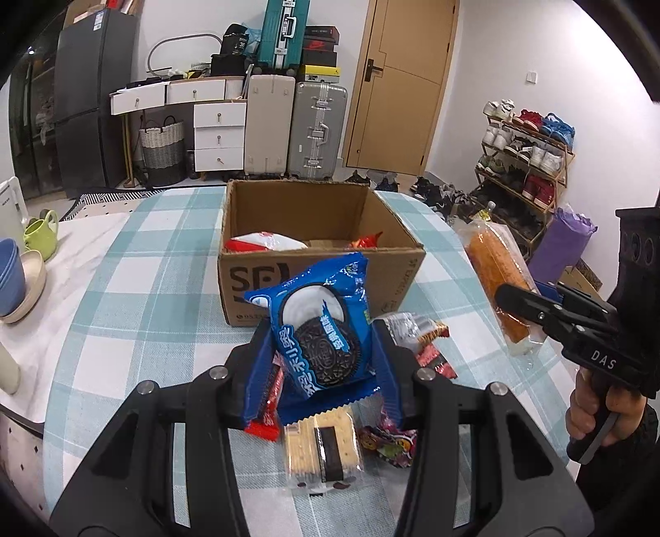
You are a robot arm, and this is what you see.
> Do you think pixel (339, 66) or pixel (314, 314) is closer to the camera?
pixel (314, 314)
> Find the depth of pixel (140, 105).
1.09m
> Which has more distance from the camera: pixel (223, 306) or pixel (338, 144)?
pixel (338, 144)
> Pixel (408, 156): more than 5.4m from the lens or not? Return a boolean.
false
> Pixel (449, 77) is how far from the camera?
1.81m
